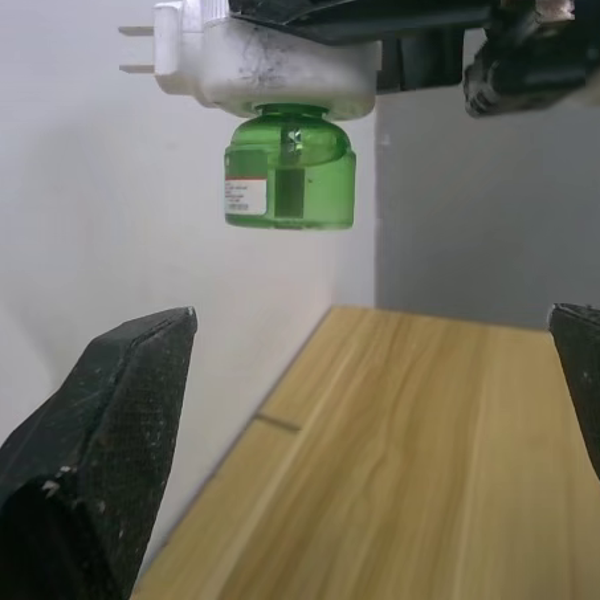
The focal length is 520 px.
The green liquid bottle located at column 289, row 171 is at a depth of 14.0cm.
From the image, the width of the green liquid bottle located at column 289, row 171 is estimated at 3.7cm.
